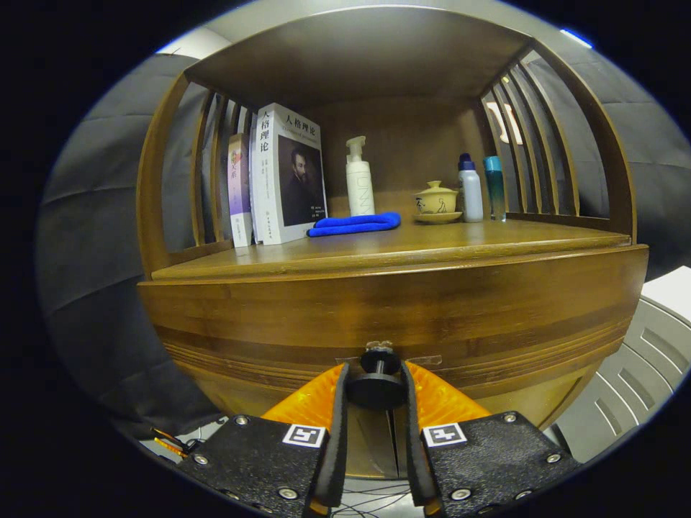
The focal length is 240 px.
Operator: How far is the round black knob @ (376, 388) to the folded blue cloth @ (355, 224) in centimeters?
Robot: 26.8 centimeters
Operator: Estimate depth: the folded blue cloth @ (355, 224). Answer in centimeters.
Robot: 34.1 centimeters
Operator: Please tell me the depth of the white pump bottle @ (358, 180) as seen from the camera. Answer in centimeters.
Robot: 37.5 centimeters
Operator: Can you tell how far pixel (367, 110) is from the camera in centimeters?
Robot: 43.3 centimeters
